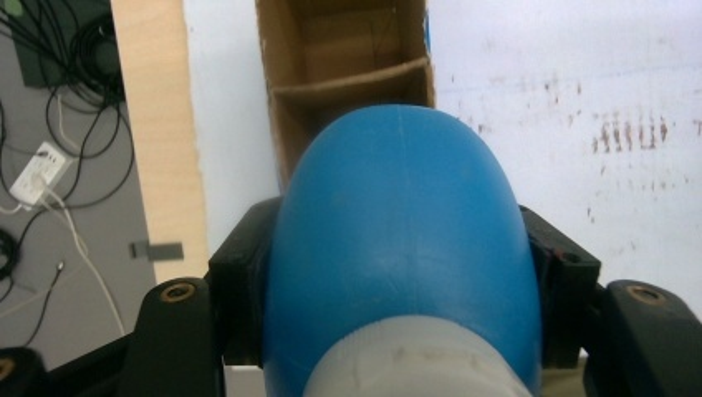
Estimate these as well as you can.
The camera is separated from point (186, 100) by 41.0 cm.
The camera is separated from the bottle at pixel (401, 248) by 6.7 cm.
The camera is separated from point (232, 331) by 7.6 cm.
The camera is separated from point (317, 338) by 6.6 cm.
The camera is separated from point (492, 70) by 36.4 cm.
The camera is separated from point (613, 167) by 36.6 cm.
